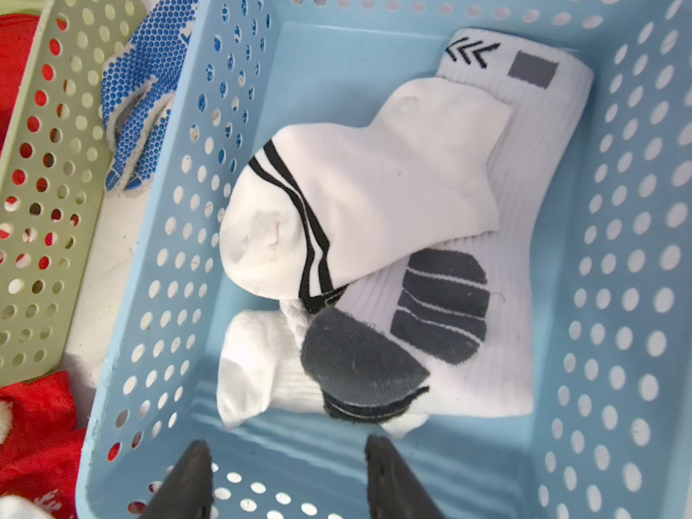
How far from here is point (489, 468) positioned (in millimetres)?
214

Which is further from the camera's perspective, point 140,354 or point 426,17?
point 426,17

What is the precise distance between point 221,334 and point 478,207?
0.545 feet

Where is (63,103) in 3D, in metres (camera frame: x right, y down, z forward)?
(-0.173, -0.089, 0.196)

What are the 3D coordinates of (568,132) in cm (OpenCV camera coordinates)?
(11.6, -6.4, 21.6)

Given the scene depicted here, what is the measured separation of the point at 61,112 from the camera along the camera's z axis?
0.199 m

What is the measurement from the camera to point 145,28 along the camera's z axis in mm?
239

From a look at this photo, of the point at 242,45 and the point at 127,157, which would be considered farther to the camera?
the point at 127,157

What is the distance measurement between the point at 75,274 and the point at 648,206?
0.321m

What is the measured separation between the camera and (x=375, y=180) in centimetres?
18.5

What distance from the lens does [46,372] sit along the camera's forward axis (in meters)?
0.225

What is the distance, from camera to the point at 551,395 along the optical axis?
205 mm

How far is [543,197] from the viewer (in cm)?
21.8

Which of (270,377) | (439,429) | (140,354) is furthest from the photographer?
(439,429)

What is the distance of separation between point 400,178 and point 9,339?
0.245 m

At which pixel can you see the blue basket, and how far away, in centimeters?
(604, 362), 17.5 centimeters

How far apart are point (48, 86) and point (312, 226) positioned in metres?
0.172

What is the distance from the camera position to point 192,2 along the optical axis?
9.83 inches
